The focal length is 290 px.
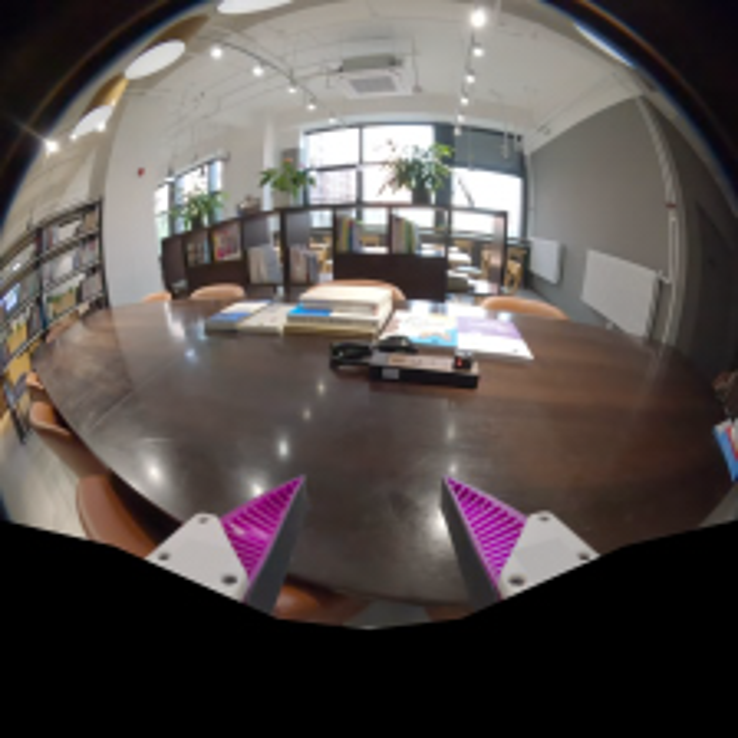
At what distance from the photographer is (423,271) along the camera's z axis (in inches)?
70.20

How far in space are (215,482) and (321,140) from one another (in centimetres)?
739.5

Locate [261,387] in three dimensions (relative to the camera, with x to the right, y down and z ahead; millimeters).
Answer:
(-211, 37, 540)

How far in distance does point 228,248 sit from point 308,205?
0.824 m

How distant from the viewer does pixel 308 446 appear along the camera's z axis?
40.1 cm

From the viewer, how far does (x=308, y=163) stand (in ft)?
17.936

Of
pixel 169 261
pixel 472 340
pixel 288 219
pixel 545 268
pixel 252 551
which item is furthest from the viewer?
pixel 545 268

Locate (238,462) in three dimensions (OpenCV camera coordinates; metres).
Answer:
(-0.185, 0.134, 0.364)

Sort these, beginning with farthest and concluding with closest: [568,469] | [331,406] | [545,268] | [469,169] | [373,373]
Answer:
[469,169], [545,268], [373,373], [331,406], [568,469]

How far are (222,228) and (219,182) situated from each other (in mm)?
5219

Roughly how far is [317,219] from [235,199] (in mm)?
2172

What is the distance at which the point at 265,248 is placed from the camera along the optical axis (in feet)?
6.870

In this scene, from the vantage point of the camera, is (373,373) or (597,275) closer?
(373,373)

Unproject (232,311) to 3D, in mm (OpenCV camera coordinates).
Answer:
(-483, -200, 922)

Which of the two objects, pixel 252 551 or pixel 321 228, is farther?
pixel 321 228

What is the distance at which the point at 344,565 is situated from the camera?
24.2 centimetres

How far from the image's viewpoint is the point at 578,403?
0.471 metres

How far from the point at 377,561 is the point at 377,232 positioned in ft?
18.341

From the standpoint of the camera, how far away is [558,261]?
369.4cm

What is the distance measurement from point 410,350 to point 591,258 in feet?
11.808

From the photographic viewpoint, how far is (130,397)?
1.597 feet

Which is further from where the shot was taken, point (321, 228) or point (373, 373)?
point (321, 228)

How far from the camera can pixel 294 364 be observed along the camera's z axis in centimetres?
62.5
